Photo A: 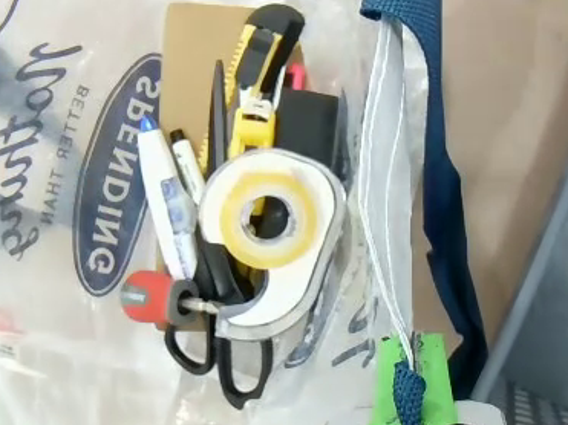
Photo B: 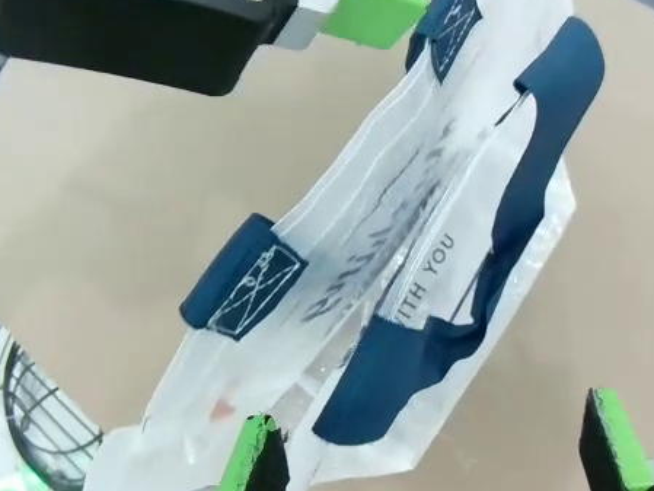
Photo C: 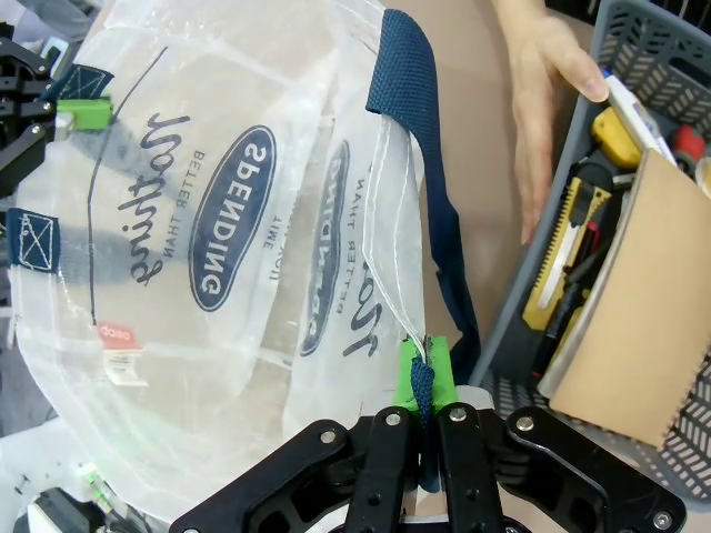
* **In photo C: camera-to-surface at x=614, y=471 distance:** 7.0 centimetres
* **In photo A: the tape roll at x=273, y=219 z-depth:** 22.2 centimetres
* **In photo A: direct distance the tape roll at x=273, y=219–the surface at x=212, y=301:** 4.4 centimetres
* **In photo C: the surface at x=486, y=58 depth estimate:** 33.6 centimetres
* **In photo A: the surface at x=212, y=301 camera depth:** 23.1 centimetres
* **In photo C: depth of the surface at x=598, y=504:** 6.6 centimetres
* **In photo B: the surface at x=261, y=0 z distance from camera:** 12.6 centimetres
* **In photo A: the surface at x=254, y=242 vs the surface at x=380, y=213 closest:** The surface at x=380, y=213
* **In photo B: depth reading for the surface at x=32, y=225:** 53.1 centimetres
